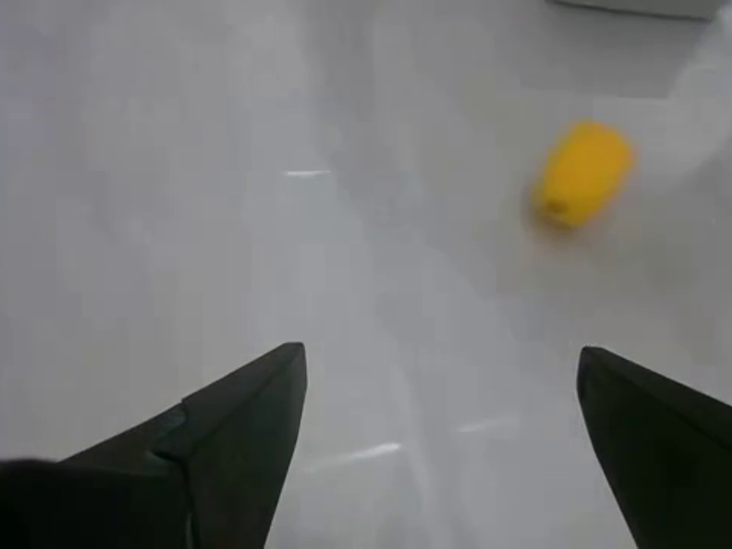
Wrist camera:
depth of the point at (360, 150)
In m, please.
0.295 m
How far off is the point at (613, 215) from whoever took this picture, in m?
0.293 m
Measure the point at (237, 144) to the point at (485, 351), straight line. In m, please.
0.179 m
